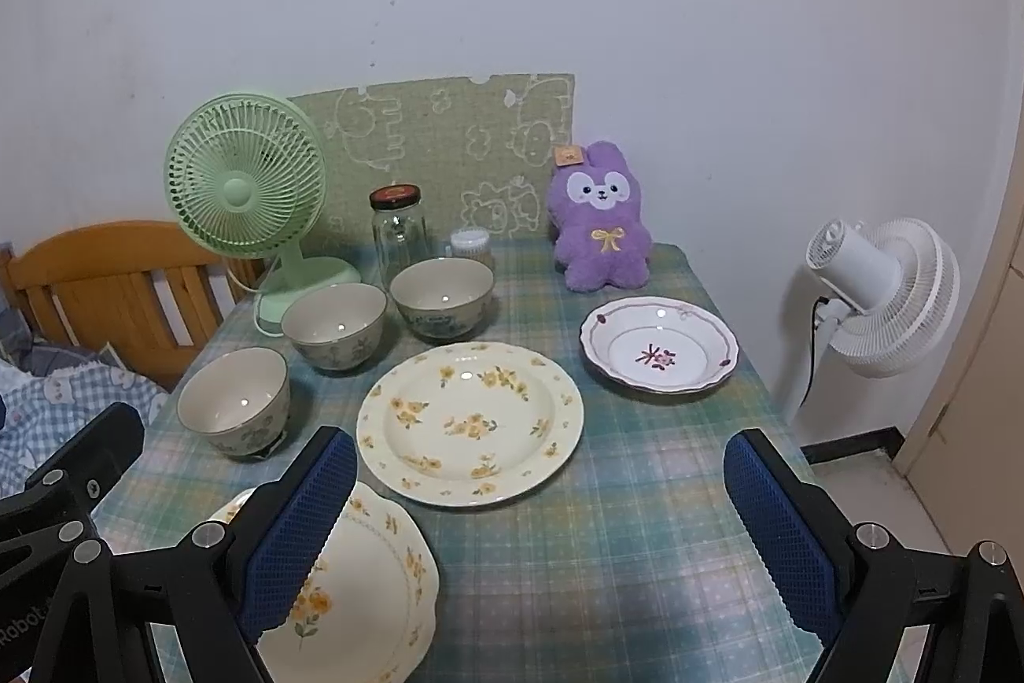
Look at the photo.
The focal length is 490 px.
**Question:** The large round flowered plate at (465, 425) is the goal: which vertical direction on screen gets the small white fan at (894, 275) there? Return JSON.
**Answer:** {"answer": "down"}

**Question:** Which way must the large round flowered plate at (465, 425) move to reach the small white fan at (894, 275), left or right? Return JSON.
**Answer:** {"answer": "right"}

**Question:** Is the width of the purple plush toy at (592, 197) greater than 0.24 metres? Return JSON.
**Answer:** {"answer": false}

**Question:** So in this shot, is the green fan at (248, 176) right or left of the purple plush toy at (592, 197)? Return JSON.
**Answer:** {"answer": "left"}

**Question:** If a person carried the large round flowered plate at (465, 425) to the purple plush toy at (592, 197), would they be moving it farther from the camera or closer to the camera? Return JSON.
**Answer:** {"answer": "farther"}

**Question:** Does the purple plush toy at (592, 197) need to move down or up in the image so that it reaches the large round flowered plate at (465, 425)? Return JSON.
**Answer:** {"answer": "down"}

